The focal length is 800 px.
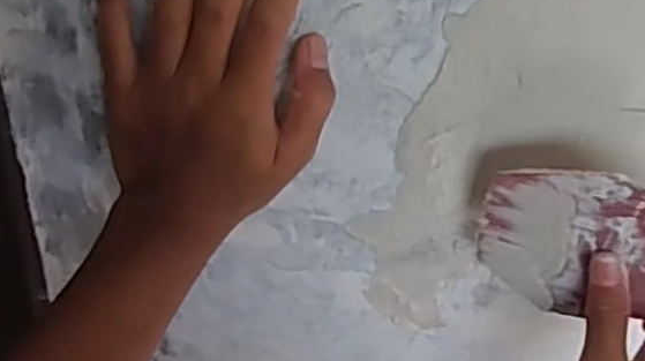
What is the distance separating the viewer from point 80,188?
43.2cm

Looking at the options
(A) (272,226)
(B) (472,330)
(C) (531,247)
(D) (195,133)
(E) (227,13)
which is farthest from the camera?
(B) (472,330)

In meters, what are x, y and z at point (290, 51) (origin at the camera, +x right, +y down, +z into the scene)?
(-0.015, -0.059, 0.368)

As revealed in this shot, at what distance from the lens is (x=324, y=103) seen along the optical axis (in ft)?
1.192

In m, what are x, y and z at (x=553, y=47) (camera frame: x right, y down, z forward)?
(0.107, -0.061, 0.368)

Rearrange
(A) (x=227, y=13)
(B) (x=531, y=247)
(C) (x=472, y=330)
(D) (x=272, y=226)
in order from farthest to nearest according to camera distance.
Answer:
(C) (x=472, y=330) > (D) (x=272, y=226) > (B) (x=531, y=247) > (A) (x=227, y=13)

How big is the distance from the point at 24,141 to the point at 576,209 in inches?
10.87

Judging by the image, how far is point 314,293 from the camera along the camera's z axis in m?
0.482

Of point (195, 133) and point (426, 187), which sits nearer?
point (195, 133)

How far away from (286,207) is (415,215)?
7.1 centimetres

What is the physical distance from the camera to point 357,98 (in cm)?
38.7

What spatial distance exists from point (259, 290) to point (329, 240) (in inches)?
2.34

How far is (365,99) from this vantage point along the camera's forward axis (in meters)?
0.388

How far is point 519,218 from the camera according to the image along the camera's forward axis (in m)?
0.397

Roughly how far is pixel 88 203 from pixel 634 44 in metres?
0.291

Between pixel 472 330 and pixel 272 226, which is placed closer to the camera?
pixel 272 226

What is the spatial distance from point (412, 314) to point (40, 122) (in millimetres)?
243

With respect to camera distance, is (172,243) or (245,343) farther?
(245,343)

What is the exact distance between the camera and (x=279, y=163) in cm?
37.6

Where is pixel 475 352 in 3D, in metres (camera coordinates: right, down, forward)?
(0.100, 0.113, 0.523)

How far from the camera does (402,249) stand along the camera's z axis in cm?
45.7

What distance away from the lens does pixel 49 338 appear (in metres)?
0.365

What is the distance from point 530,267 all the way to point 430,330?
0.372ft
